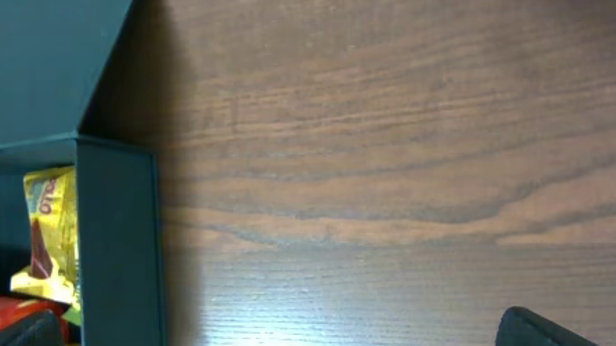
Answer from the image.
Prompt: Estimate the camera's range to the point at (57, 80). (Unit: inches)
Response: 11.7 inches

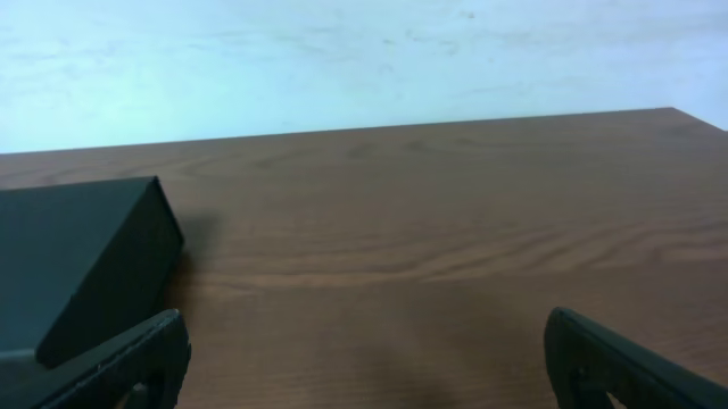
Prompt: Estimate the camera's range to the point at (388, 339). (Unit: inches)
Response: 11.2 inches

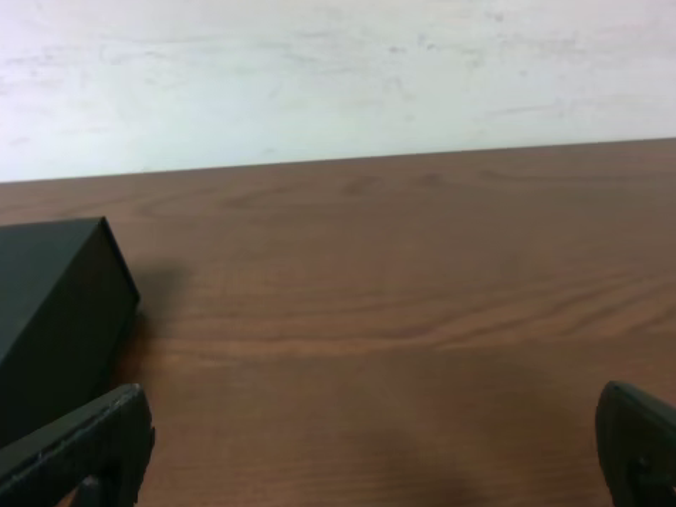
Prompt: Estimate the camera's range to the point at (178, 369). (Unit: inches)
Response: 13.2 inches

